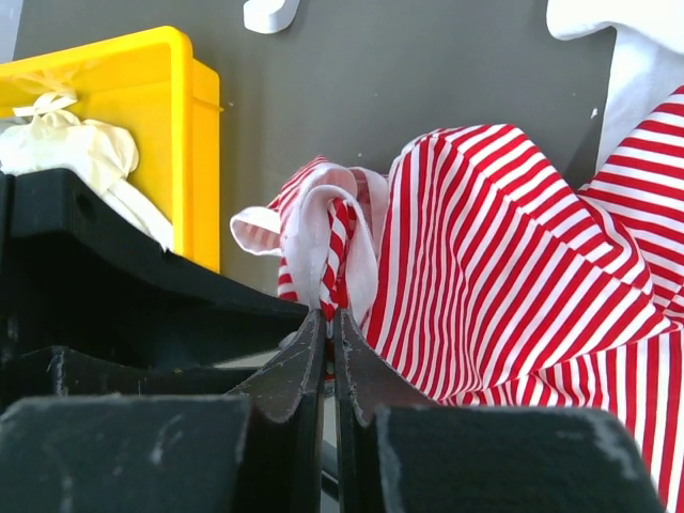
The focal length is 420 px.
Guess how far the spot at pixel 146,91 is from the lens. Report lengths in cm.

39.4 centimeters

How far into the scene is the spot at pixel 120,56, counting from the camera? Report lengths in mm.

335 millimeters

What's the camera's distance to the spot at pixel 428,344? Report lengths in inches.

9.5 inches

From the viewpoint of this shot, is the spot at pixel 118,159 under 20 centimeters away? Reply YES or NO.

NO

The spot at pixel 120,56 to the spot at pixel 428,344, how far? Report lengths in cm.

32.7 centimeters

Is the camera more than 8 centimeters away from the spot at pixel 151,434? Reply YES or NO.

NO

